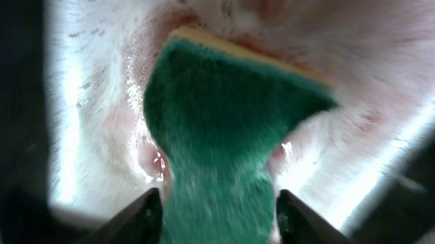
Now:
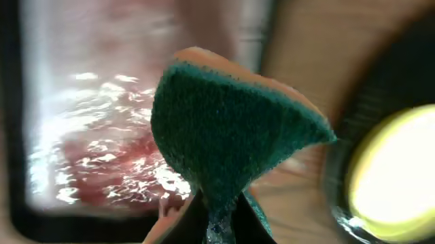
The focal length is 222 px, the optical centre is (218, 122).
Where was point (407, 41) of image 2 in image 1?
out of view
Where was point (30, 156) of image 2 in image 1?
[56, 144]
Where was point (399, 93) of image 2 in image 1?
out of view
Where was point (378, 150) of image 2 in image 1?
out of view
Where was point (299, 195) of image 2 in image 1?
out of view
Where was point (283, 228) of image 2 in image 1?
out of view
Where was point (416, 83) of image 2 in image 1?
out of view
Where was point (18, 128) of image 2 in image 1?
[35, 91]
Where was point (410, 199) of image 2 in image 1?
out of view
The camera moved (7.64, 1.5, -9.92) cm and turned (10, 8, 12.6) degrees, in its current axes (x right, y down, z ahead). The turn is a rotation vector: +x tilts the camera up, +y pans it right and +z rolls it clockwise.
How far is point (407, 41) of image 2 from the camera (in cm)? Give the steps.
Same point in image 1: out of view, so can't triangulate
Depth ≈ 24.1 cm
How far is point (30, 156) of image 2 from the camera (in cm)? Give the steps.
Same point in image 1: (56, 144)
Lens distortion: small
With the camera's turn undone = (56, 144) rotated by (-10, -8, -12.6) degrees = (8, 235)
Disparity in y = 235 - 156 = 79 px
Pixels from centre = 235 - 122 = 113 px
Depth = (focal length * move down - pixels from centre * move ahead) / disparity = (222 * 1.5 - 113 * (-9.92)) / 79 = (333 - (-1120.96)) / 79 = 1453.96 / 79 = 18.4 cm
